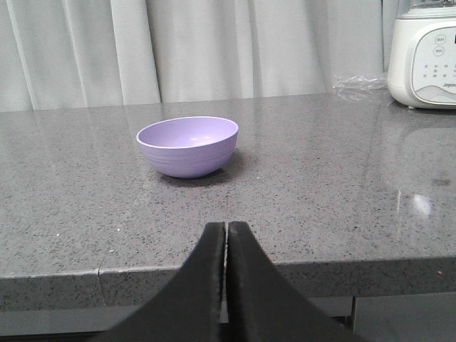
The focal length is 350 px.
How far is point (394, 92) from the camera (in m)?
0.696
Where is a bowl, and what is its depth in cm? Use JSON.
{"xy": [184, 147], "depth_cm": 40.0}
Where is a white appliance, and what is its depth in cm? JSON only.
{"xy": [422, 73], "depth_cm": 62.1}
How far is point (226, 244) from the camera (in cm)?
10.5
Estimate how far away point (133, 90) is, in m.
0.880
